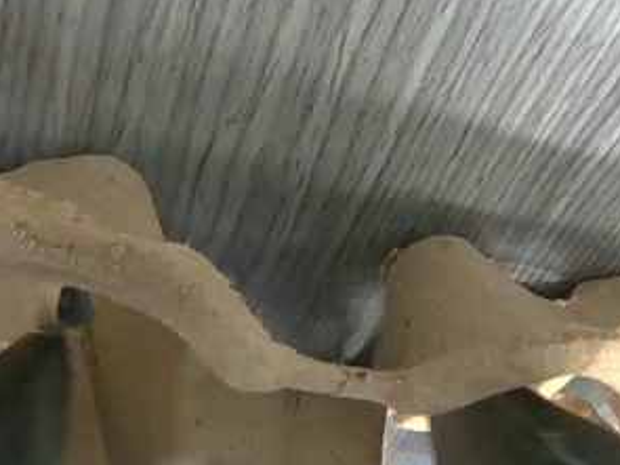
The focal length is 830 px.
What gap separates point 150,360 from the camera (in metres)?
0.117

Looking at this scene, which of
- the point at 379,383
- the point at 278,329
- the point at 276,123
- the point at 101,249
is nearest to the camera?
the point at 101,249

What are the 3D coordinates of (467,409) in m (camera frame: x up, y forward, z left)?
(-0.025, 0.120, -0.023)

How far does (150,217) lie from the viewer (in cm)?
12.3

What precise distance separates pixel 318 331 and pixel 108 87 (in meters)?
0.067

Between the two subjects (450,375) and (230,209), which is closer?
(450,375)

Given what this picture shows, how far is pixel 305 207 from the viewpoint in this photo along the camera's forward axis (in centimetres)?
14.1

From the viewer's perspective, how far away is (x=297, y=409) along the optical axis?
112 mm

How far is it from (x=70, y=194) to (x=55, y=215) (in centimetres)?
3.3

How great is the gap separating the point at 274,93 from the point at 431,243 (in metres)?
0.040

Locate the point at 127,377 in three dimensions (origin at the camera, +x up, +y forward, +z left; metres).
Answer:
(-0.022, 0.121, 0.027)

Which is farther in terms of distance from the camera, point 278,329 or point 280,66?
point 278,329

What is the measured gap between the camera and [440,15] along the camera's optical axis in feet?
0.393

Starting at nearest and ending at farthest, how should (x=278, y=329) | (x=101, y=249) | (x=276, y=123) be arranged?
(x=101, y=249), (x=276, y=123), (x=278, y=329)

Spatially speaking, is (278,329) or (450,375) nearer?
(450,375)

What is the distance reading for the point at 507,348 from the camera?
4.03 inches

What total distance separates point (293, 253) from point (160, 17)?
1.99 inches

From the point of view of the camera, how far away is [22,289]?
0.453ft

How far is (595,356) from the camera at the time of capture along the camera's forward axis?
10.3 cm

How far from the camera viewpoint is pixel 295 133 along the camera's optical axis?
5.14 inches

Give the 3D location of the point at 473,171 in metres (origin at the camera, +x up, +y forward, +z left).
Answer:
(0.010, 0.140, -0.027)

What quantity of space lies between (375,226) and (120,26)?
0.056m

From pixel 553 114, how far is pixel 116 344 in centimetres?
7.8
